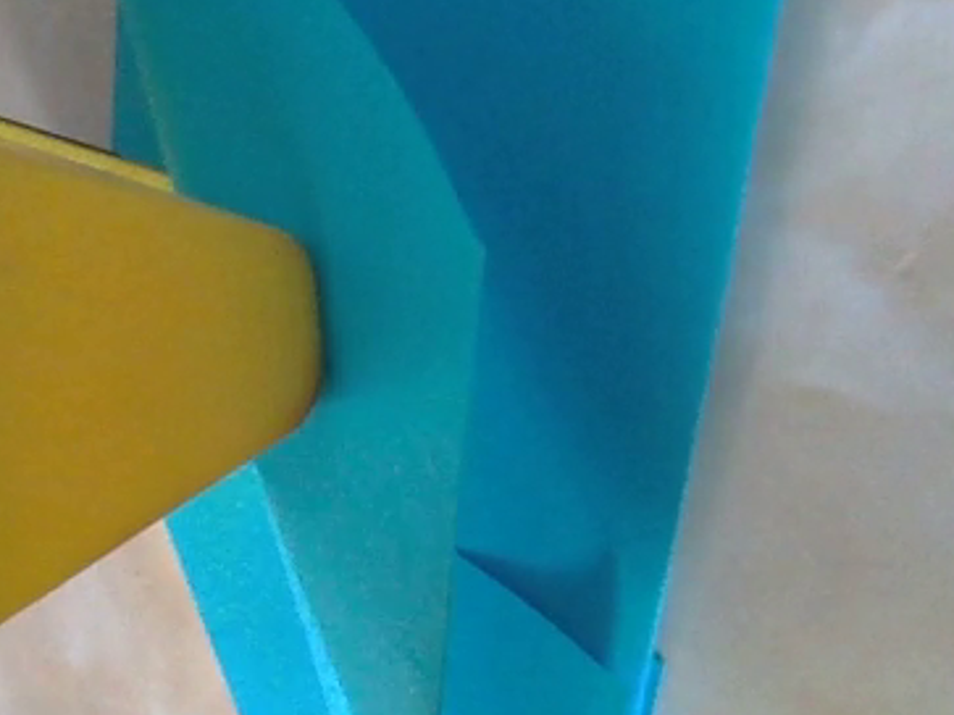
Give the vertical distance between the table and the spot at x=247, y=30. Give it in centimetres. 1.6
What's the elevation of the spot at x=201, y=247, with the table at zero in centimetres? 3.6
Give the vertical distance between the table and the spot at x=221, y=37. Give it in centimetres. 1.7
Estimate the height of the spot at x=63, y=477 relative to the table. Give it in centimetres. 4.9
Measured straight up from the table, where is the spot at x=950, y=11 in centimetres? 0.0
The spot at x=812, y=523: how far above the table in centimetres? 0.0
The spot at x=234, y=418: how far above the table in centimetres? 3.3
